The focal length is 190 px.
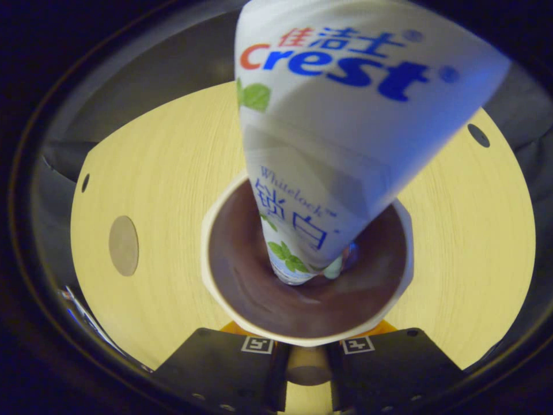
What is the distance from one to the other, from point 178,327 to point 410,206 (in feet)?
0.956

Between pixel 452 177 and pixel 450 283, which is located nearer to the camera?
pixel 450 283

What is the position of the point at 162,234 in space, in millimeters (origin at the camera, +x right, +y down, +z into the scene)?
(-130, 33, 177)

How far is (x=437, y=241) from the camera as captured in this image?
0.123 m

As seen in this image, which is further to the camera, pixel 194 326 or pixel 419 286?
pixel 194 326

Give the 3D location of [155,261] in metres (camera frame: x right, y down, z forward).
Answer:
(-0.143, 0.068, 0.171)

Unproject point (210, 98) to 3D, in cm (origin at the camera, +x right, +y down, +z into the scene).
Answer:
(-10.9, -18.5, 22.2)

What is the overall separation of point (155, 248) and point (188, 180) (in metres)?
0.097

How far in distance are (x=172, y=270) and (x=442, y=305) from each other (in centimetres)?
28.8

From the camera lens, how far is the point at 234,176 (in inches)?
6.92

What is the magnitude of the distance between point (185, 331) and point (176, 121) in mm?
316

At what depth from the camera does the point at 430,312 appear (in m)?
0.105

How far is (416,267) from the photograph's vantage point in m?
0.122

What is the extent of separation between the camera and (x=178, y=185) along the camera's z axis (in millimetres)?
187

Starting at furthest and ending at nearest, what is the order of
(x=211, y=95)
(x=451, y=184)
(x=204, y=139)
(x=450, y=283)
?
(x=211, y=95), (x=204, y=139), (x=451, y=184), (x=450, y=283)

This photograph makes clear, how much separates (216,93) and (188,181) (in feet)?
0.561

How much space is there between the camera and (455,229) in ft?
0.392

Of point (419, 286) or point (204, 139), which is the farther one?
point (204, 139)

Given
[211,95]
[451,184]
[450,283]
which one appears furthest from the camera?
[211,95]

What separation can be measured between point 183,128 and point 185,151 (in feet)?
0.170

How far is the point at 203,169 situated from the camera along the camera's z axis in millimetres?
186

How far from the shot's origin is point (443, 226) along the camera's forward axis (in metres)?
0.124

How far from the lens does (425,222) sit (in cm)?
13.0
